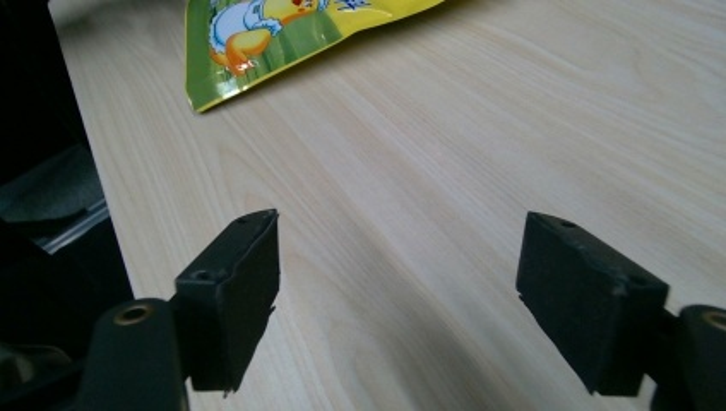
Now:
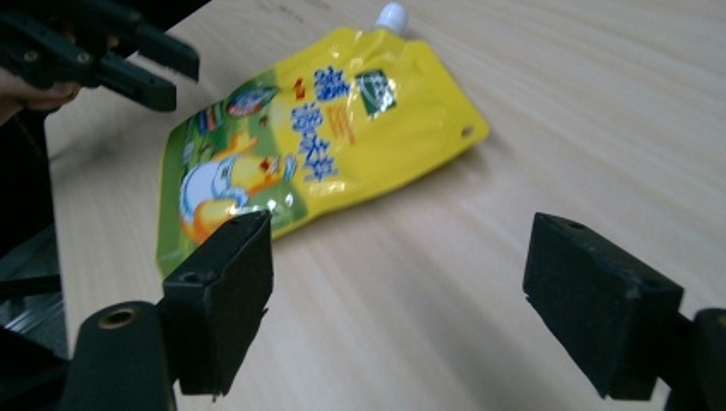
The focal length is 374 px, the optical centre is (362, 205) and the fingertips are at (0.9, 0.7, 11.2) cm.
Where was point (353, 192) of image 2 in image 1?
[385, 18]
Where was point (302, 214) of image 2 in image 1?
[336, 38]
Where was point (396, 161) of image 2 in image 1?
out of view
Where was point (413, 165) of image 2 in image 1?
out of view
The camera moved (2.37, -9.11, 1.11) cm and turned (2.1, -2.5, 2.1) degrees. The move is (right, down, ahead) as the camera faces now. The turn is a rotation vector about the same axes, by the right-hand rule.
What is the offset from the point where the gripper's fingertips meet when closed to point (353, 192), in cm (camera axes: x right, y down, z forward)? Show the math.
In image 1: (385, 18)
Lens distortion: small
Without the rotation = (385, 18) rotated by (-2.1, 2.5, -2.1) degrees = (394, 33)
Shift in y = 33 − 192 = -159 px
Pixels from centre = 33 − 205 = -172 px
Depth = (focal length × move down − pixels from centre × move ahead) ÷ shift = (374 × (-9.11) − (-172) × 1.11) ÷ (-159) = (-3407.14 − (-190.92)) ÷ (-159) = -3216.22 ÷ (-159) = 20.2 cm
Right of the camera = (x − centre x) × depth ÷ focal length = (353 − 362) × 20.2 ÷ 374 = -0.5 cm
Down from the camera = (y − centre y) × depth ÷ focal length = (192 − 205) × 20.2 ÷ 374 = -0.7 cm
Offset = (right, down, depth) − fingertips = (-0.5, -0.7, 20.2) − (0.9, 0.7, 11.2) = (-1.4, -1.4, 9.0) cm
If I closed now, would that point be between the fingertips? no
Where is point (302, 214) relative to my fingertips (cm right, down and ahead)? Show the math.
In image 1: (336, 38)
Lens distortion: small
Without the rotation = (336, 38) rotated by (-2.1, 2.5, -2.1) degrees = (347, 55)
Shift in y = 55 − 214 = -159 px
Pixels from centre = 55 − 205 = -150 px
Depth = (focal length × move down − pixels from centre × move ahead) ÷ shift = (374 × (-9.11) − (-150) × 1.11) ÷ (-159) = (-3407.14 − (-166.5)) ÷ (-159) = -3240.64 ÷ (-159) = 20.4 cm
Right of the camera = (x − centre x) × depth ÷ focal length = (302 − 362) × 20.4 ÷ 374 = -3.3 cm
Down from the camera = (y − centre y) × depth ÷ focal length = (214 − 205) × 20.4 ÷ 374 = 0.5 cm
Offset = (right, down, depth) − fingertips = (-3.3, 0.5, 20.4) − (0.9, 0.7, 11.2) = (-4.2, -0.2, 9.2) cm
If I closed now, would that point be between the fingertips? no
